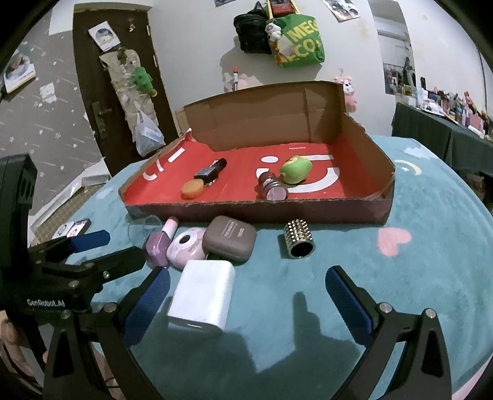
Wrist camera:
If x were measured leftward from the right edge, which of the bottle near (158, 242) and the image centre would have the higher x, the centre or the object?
the object

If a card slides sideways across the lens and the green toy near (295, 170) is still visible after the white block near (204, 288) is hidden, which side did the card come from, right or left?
left

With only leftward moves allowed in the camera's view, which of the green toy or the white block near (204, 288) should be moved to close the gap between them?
the green toy

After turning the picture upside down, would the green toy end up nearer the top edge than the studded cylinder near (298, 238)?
no

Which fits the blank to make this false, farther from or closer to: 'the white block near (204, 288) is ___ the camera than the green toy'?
farther from

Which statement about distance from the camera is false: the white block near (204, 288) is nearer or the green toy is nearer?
the green toy is nearer

